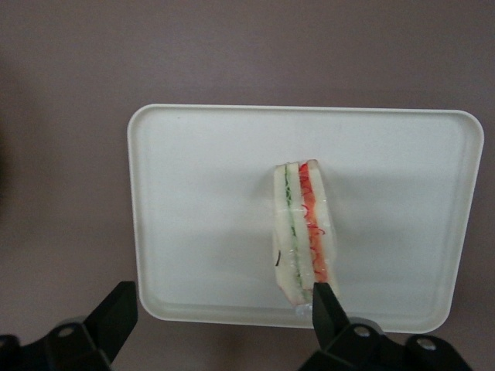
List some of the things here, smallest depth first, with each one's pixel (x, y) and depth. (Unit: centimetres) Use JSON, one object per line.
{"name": "wrapped sandwich", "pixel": [305, 250], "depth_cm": 28.4}
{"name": "white plastic tray", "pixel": [400, 184], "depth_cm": 33.5}

